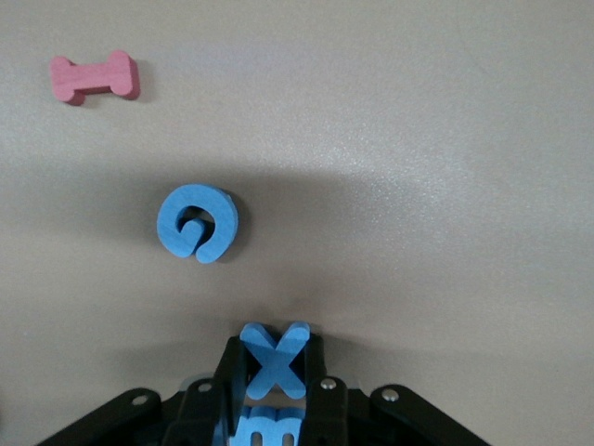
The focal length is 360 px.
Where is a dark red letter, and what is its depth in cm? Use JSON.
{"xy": [94, 76], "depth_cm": 13.9}
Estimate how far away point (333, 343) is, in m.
0.154
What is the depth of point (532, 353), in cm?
15.3
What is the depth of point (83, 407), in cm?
15.7
